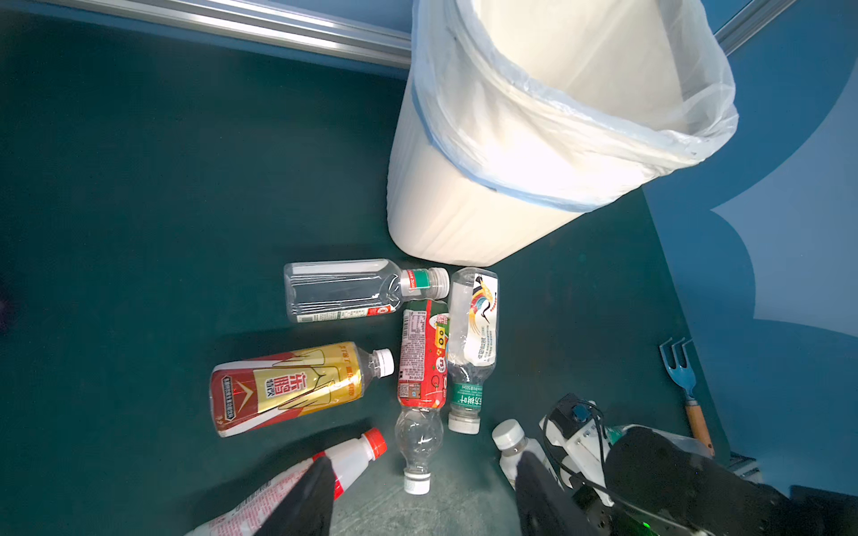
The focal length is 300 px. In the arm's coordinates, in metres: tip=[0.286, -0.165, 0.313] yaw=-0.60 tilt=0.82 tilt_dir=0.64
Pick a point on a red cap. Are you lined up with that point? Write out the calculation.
Red cap: at (373, 436)
Spot straight below the gripper: (339, 406)
Error right in the picture ≈ 0.038 m
Error up in the picture ≈ -0.029 m
Picture right, in the arm's axes = (cos(yaw), sin(yaw)) = (cos(-0.60), sin(-0.60)) = (0.825, -0.565)
Picture up, in the arm's axes = (-sin(yaw), cos(yaw)) = (0.565, 0.825)
Move = error right × picture right + error up × picture up = 0.038 × (0.825, -0.565) + (-0.029) × (0.565, 0.825) = (0.015, -0.045) m
New position = tip + move = (0.286, -0.165) + (0.015, -0.045) = (0.301, -0.210) m
Distance to move = √(0.015² + (-0.045)²) = 0.047 m
Lined up (within 0.02 m)? 0.047 ≥ 0.02, so no
